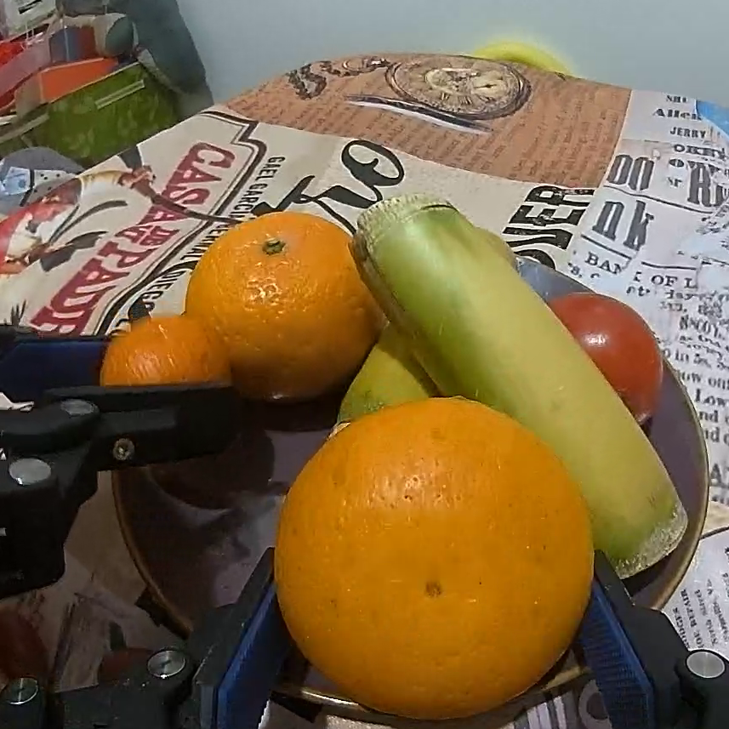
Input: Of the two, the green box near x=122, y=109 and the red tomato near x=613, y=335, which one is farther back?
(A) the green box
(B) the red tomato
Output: (A) the green box
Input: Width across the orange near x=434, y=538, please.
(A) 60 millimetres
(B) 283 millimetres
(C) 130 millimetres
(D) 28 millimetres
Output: (A) 60 millimetres
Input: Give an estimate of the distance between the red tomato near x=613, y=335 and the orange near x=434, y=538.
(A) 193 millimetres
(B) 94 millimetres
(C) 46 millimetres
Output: (B) 94 millimetres
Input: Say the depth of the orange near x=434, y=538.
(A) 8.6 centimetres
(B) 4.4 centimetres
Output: (A) 8.6 centimetres
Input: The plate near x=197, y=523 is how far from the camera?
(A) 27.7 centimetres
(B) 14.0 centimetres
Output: (B) 14.0 centimetres
